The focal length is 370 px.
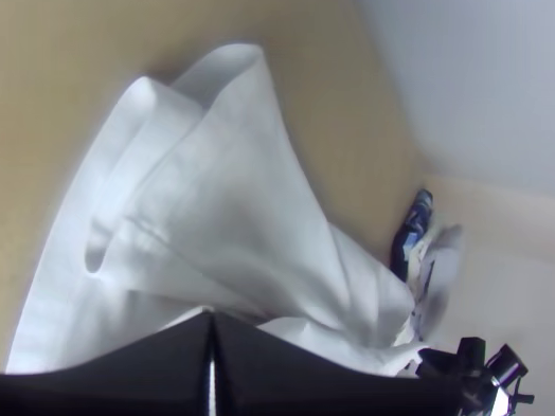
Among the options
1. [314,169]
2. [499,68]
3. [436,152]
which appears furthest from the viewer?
[436,152]

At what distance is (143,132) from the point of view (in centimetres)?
15.3

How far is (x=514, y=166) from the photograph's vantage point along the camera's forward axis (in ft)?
3.022

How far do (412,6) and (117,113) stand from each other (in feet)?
1.886

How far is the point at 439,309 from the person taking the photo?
2.140ft

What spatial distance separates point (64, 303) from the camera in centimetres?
14.0

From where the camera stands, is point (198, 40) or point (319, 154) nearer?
point (198, 40)

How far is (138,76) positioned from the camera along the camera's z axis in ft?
0.521

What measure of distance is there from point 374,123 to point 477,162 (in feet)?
2.426

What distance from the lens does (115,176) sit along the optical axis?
149mm

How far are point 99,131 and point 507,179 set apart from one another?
47.61 inches

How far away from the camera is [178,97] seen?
161 millimetres

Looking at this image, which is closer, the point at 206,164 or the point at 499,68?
the point at 206,164

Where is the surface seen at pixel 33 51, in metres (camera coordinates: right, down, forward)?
(-0.094, -0.065, 0.112)

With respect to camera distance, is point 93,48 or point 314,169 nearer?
point 93,48

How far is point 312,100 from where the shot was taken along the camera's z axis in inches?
12.08

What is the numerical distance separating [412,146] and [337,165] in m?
0.377

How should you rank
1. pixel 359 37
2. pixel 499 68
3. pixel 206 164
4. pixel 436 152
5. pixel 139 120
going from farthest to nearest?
pixel 436 152
pixel 499 68
pixel 359 37
pixel 206 164
pixel 139 120

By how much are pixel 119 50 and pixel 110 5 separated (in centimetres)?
2.3

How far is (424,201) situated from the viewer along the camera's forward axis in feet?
2.405

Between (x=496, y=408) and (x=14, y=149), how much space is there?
696 millimetres

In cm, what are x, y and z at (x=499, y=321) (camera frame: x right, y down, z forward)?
(123.4, 57.6, 165.4)

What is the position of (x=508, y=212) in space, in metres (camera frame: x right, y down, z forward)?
(0.818, 0.003, 1.095)
